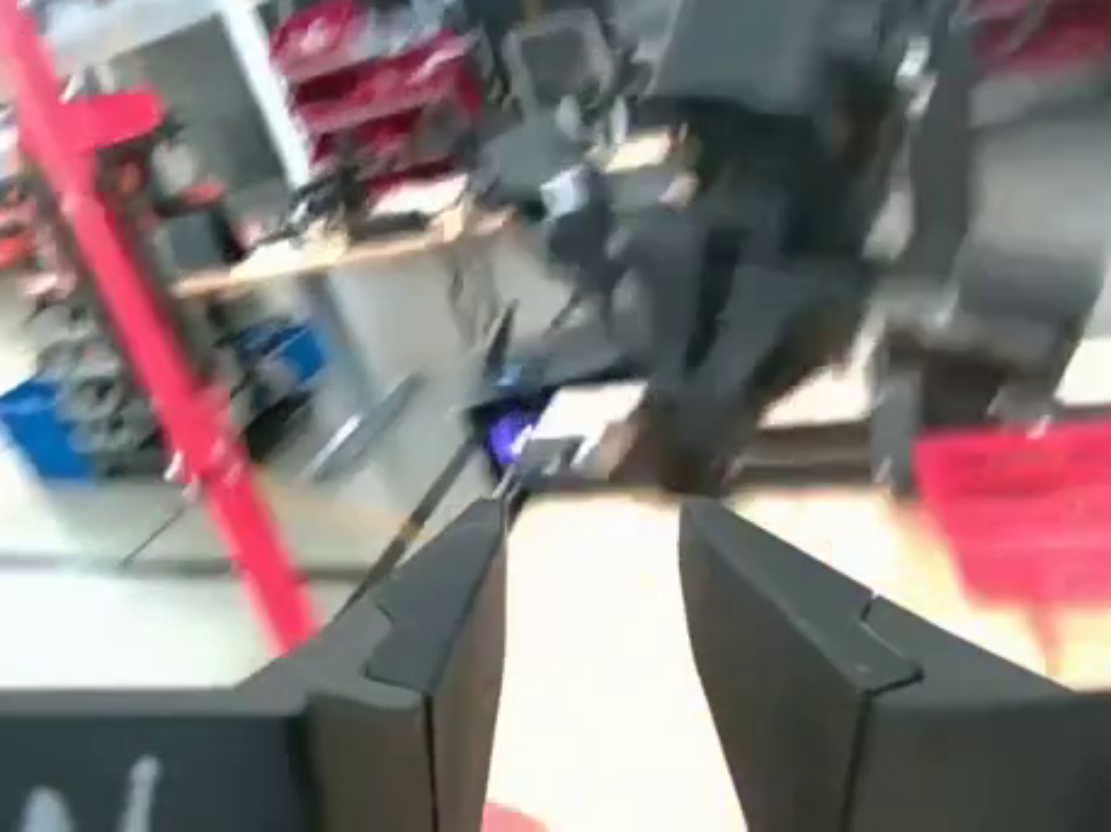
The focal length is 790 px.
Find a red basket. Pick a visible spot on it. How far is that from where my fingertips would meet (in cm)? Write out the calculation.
Where the fingertips would meet: at (600, 540), depth ≈ 11.0 cm
Red basket: at (1090, 513), depth ≈ 48.1 cm
Ahead = object depth − fingertip depth = 48.1 − 11.0 = 37.1 cm
Right of the fingertips ≈ 33.8 cm
Down from the fingertips ≈ 4.9 cm
Total distance = √(ahead² + right² + down²) = √(37.1² + 33.8² + 4.9²) = 50.4 cm
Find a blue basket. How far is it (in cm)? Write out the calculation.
Location: (23, 411)
Edges: (16, 389), (58, 479)
Span in pixels = √((58 − 16)² + (479 − 389)²) = 99 px
Real span ≈ 44.1 cm
Distance from the camera = focal length × real span / span in pixels = 790 × 44.1 / 99 = 351.9 cm
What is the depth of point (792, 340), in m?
0.230
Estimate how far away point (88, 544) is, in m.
3.009
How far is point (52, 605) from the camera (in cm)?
268.1
